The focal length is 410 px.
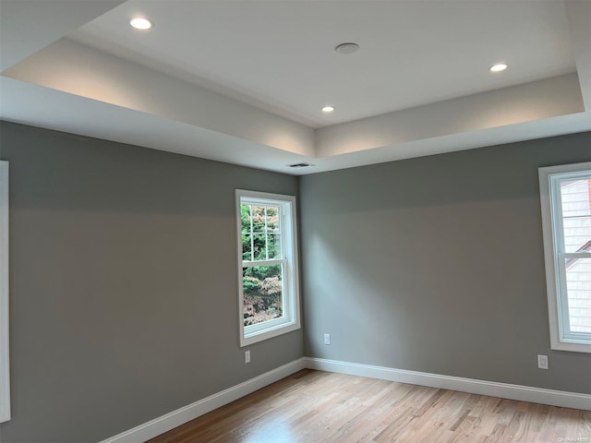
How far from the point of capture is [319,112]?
3727 millimetres

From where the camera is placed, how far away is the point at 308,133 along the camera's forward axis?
13.7ft

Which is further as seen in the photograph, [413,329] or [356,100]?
[413,329]

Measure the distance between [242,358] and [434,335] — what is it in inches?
76.8

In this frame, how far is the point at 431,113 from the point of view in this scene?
3578mm

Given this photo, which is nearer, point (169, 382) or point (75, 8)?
point (75, 8)

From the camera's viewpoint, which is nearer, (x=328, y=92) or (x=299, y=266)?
(x=328, y=92)

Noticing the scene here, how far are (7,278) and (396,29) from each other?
272 cm

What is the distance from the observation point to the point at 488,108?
131 inches

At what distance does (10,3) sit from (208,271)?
9.12 ft

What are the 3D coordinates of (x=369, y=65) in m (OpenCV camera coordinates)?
(0.49, -1.03, 2.74)

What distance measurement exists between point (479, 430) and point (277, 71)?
120 inches

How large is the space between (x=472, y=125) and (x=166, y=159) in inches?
102

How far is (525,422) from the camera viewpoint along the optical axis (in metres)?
3.26

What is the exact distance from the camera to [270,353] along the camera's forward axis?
178 inches

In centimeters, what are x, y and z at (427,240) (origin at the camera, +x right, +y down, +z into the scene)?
(135, 19, 425)

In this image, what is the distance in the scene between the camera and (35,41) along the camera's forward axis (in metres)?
1.67

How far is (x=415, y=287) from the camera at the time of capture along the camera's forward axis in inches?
169

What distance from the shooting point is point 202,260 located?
3848 mm

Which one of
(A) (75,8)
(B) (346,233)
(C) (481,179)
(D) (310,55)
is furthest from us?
(B) (346,233)

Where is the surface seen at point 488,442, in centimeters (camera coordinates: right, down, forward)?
(138, 159, 297)

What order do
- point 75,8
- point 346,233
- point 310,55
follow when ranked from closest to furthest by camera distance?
point 75,8
point 310,55
point 346,233

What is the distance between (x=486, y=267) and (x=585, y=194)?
1.03 metres
